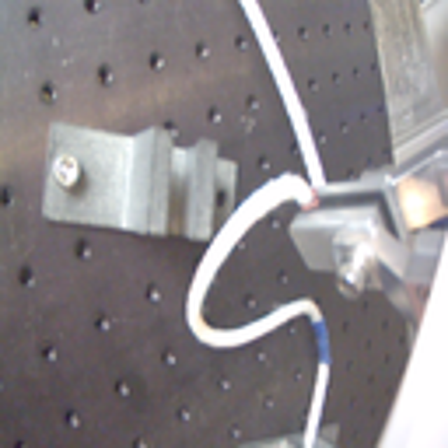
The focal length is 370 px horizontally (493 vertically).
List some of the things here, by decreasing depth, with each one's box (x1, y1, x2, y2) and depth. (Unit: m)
gray metal bracket: [42, 122, 238, 242], 0.129 m
silver screw: [52, 154, 80, 189], 0.128 m

